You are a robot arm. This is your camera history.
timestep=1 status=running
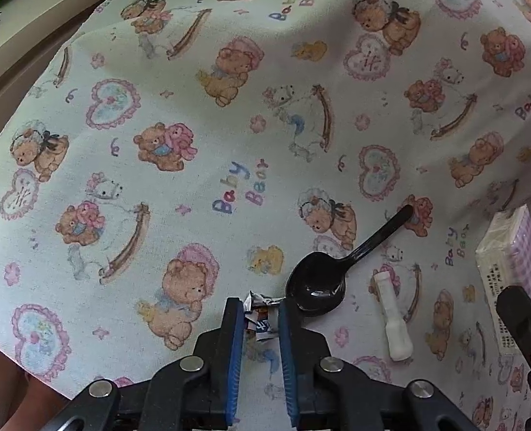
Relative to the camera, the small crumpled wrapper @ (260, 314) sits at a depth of 5.1in.
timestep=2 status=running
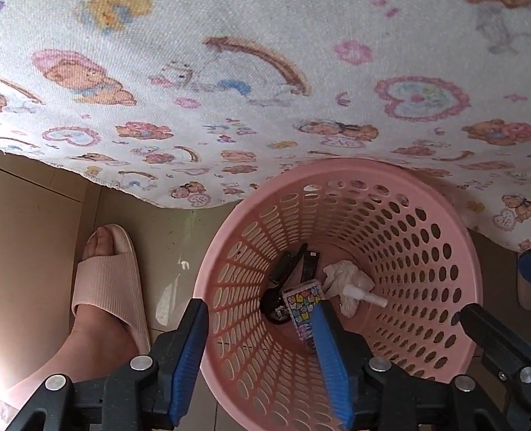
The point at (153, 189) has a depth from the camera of 11.2in.
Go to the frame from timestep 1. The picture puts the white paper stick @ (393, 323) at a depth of 5.8in.
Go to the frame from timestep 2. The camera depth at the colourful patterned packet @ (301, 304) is 15.0in.
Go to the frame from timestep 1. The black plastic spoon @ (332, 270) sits 5.7in from the camera.
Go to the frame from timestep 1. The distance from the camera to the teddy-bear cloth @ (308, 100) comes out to 6.5in.
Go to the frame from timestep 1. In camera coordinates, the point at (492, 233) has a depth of 4.9in.
